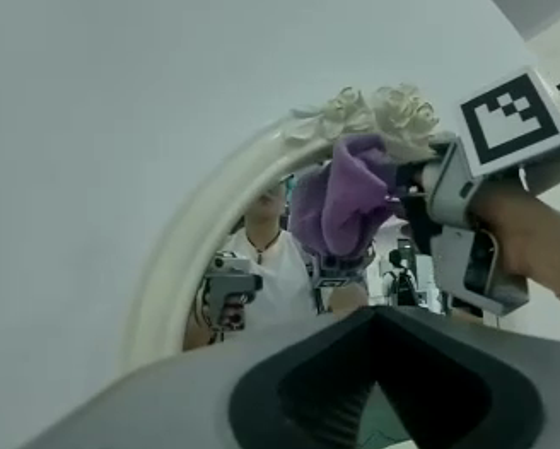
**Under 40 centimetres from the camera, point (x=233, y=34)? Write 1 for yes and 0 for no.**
1

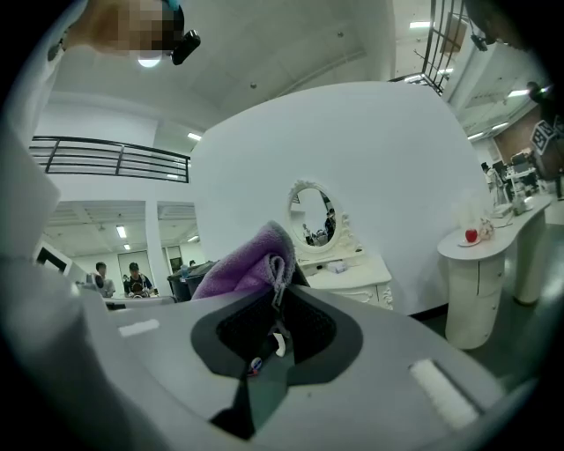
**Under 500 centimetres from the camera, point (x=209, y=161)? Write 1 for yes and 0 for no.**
1

